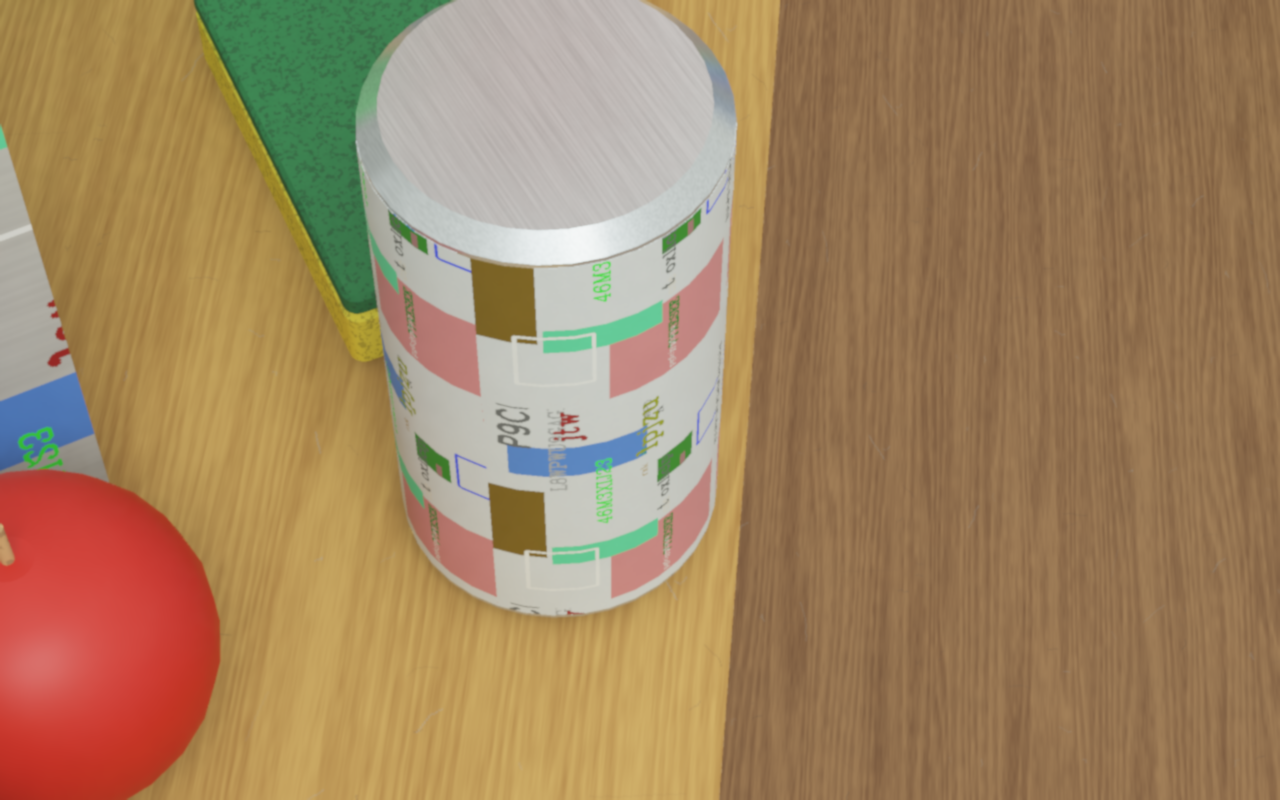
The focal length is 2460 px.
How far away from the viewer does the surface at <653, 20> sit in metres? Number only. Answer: 0.435
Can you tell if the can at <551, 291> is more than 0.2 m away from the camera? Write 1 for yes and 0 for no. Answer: 1
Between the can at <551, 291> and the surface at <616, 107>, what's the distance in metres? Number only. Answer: 0.035
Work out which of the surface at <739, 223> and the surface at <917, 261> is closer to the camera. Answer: surface at <739, 223>
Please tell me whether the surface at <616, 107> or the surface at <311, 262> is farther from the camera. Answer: surface at <311, 262>
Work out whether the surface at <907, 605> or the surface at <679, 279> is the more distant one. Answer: surface at <907, 605>
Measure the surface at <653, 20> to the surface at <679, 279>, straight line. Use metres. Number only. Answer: 0.047
